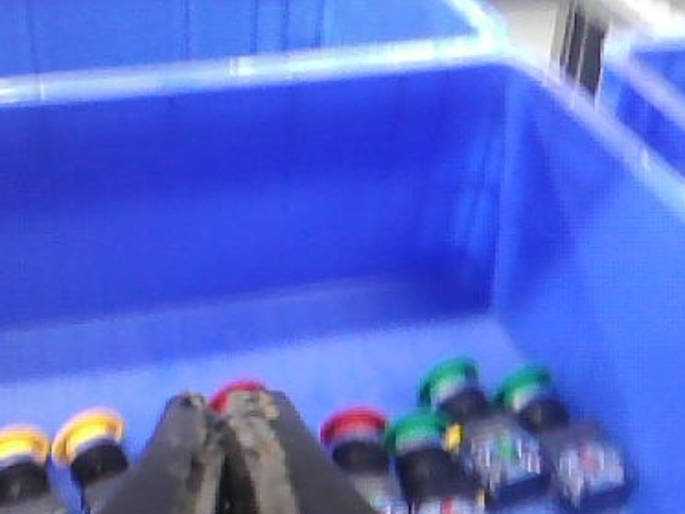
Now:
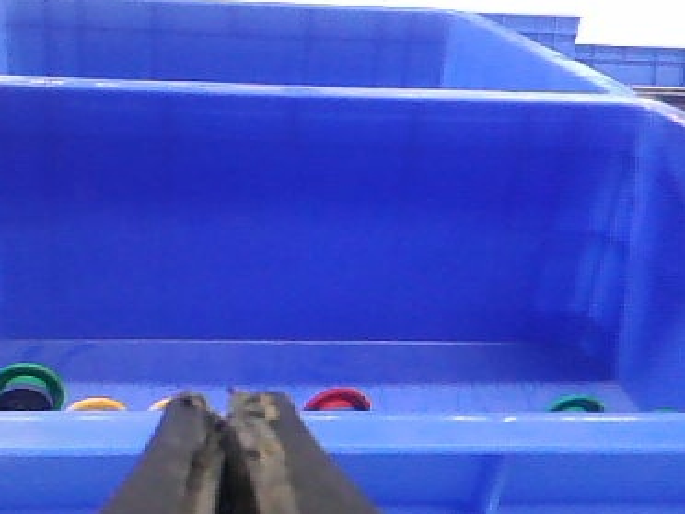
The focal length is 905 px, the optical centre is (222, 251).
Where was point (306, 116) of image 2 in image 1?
[186, 109]
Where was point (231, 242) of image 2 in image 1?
[125, 229]
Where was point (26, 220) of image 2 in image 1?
out of view
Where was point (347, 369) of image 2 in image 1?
[249, 332]
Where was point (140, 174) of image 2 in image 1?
[25, 181]
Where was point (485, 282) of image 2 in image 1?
[372, 231]
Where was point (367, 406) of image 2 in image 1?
hidden
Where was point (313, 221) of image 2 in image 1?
[204, 201]
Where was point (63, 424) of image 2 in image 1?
out of view
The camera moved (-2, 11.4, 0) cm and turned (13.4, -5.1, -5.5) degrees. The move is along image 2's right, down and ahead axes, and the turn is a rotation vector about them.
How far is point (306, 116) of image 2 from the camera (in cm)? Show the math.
Match in image 1: (186, 109)
Lens distortion: small
Corrected for the turn = (186, 109) rotated by (-13.4, 5.1, 5.5) degrees = (270, 323)
Parallax in y = 323 - 116 = 207 px
Pixels from centre = 323 - 251 = 72 px
Depth = (focal length × move down - pixels from centre × move ahead) / parallax = (905 × 11.4 - 72 × 0) / 207 = (10317 - 0) / 207 = 10317 / 207 = 49.8 cm
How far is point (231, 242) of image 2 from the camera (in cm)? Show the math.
Match in image 1: (125, 229)
Lens distortion: small
Corrected for the turn = (125, 229) rotated by (-13.4, 5.1, 5.5) degrees = (197, 437)
Parallax in y = 437 - 242 = 195 px
Pixels from centre = 437 - 251 = 186 px
Depth = (focal length × move down - pixels from centre × move ahead) / parallax = (905 × 11.4 - 186 × 0) / 195 = (10317 - 0) / 195 = 10317 / 195 = 52.9 cm
